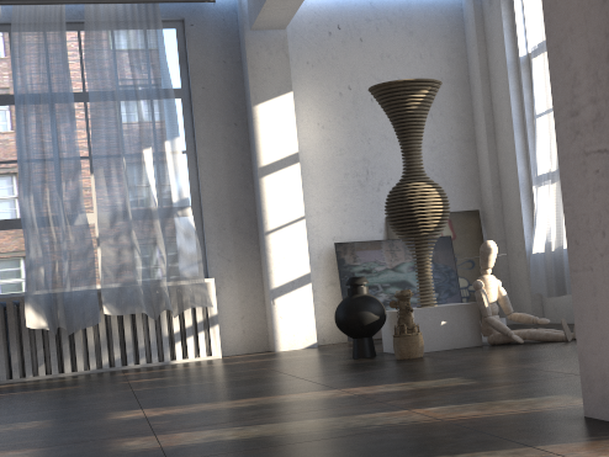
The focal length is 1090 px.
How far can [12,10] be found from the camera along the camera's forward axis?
11.9m

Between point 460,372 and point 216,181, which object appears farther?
point 216,181

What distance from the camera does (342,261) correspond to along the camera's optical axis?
12.3 meters

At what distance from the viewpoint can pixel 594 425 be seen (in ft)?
12.5

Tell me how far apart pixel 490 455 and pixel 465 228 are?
9420 millimetres

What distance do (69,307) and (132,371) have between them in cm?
91

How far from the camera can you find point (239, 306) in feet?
40.2

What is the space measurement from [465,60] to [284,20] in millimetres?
2493

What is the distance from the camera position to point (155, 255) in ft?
37.4

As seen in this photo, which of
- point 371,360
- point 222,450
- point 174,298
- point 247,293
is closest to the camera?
point 222,450

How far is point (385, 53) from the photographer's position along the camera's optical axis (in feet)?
41.9

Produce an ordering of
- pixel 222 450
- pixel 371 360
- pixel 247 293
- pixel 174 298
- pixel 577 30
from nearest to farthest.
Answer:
1. pixel 577 30
2. pixel 222 450
3. pixel 371 360
4. pixel 174 298
5. pixel 247 293

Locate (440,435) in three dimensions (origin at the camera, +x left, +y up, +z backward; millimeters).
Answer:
(-505, -771, -4017)

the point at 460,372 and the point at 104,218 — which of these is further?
the point at 104,218

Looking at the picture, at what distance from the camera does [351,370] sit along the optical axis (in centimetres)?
791

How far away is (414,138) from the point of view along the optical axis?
942 cm

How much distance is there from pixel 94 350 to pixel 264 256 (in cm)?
201

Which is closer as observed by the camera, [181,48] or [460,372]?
[460,372]

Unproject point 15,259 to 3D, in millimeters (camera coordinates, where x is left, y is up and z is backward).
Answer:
(2965, -326, -11841)

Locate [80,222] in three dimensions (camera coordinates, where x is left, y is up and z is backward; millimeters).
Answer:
(2274, 59, -11663)

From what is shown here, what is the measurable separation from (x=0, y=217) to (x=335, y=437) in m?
8.27

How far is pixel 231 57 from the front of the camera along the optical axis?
12438 mm

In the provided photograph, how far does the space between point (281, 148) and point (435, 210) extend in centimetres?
323
